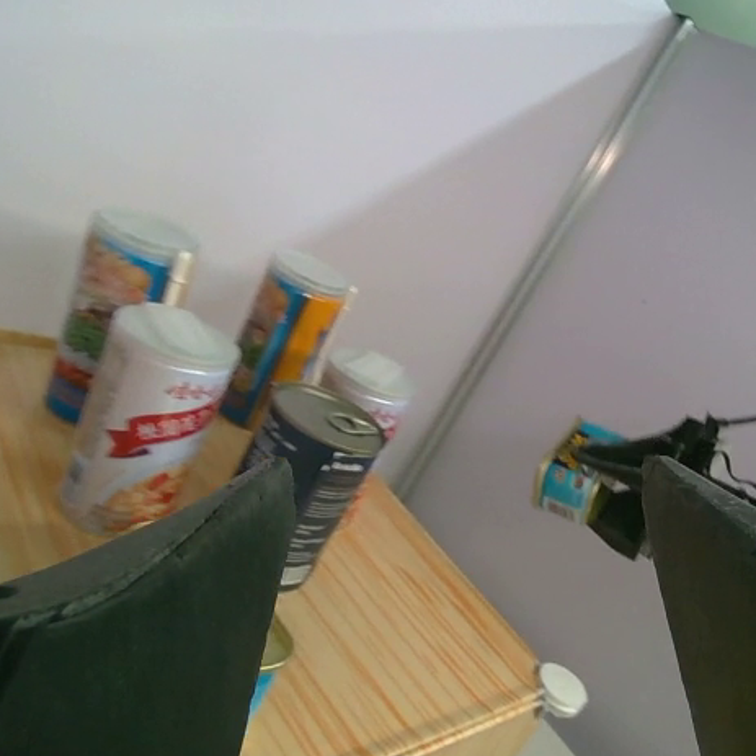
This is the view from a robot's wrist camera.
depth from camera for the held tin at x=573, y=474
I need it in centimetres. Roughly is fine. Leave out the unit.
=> 54
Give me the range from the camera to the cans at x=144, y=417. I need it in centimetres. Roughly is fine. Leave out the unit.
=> 34
